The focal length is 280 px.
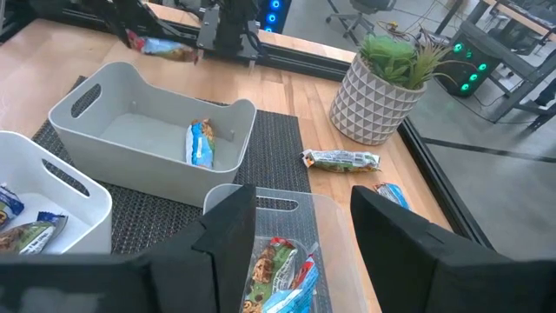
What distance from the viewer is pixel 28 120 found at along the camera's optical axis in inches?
14.09

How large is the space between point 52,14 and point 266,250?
58.1 cm

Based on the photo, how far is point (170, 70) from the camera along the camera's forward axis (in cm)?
51.7

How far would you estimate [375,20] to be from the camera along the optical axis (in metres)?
3.643

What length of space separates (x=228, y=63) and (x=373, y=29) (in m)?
3.529

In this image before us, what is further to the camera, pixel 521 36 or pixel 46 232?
pixel 521 36

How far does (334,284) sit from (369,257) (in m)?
0.259

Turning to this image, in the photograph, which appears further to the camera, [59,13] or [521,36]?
[521,36]

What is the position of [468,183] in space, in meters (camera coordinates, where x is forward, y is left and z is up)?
(2.081, -1.430, -0.205)

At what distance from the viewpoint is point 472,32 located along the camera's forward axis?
122.60 inches

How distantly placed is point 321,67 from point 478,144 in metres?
2.565

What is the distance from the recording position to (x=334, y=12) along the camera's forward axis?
372.2cm

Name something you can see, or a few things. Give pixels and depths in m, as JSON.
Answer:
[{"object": "held bar", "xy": [161, 48], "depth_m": 0.433}]

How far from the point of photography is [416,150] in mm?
532

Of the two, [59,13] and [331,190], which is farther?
[59,13]

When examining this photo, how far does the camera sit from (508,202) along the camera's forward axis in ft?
6.722

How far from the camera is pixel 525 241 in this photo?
71.12 inches

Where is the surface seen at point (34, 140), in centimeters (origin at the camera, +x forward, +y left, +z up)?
(33.7, 29.6, 1.8)
